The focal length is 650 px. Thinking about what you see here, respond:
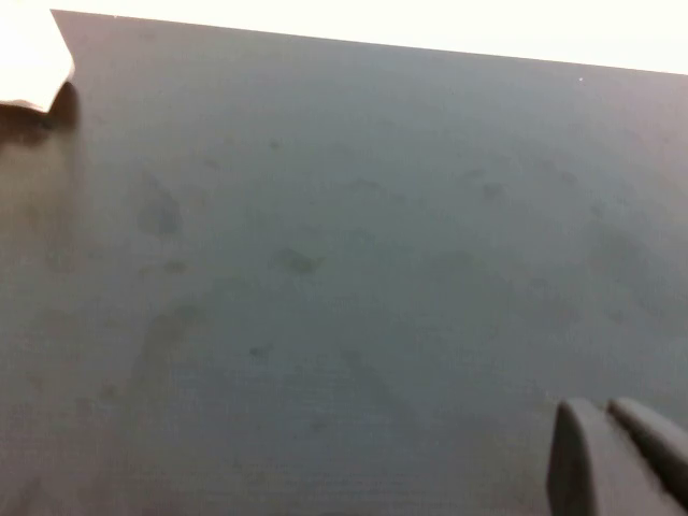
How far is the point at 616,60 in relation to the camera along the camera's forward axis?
0.57m

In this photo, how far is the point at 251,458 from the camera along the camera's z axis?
227mm

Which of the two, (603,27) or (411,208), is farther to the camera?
(603,27)

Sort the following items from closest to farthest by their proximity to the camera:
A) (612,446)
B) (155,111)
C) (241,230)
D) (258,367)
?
(612,446), (258,367), (241,230), (155,111)

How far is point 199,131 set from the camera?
0.38m

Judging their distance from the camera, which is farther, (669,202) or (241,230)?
(669,202)

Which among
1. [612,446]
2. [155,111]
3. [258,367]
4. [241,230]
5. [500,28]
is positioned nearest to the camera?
[612,446]

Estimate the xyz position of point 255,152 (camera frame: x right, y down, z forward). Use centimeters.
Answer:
(-4.9, -6.8, 36.8)

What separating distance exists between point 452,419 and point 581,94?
0.33 meters

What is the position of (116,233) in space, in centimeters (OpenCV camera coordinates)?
(-10.3, -1.8, 30.1)

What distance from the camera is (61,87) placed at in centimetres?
39.0

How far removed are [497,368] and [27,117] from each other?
283 mm

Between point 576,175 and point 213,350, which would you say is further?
point 576,175

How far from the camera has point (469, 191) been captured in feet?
1.21

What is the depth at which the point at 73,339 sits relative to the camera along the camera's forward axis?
253 millimetres

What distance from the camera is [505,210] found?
359 mm

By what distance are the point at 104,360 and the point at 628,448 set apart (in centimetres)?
20.1

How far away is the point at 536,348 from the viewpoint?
28.4 cm

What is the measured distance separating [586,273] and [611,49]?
1.077 feet

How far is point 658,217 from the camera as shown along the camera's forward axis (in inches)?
14.77

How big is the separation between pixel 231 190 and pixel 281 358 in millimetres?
113

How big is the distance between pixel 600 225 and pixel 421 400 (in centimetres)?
17.1

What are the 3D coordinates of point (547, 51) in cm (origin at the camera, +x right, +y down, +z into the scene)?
(17.6, -18.9, 56.2)
